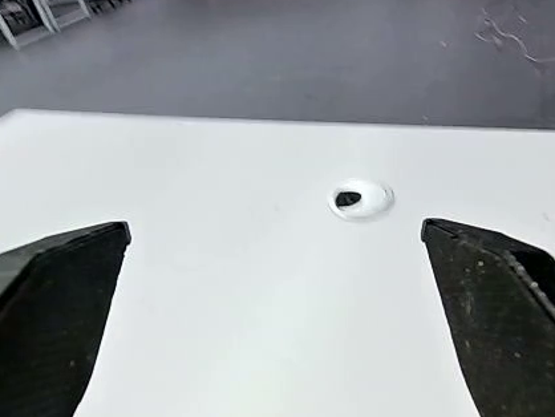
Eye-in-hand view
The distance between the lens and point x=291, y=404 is 24.0 cm.
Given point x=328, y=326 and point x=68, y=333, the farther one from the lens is point x=328, y=326.
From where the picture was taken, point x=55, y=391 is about 6.8 cm away.
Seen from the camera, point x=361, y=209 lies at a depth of 35.9 cm.
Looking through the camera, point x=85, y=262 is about 7.9 cm away.
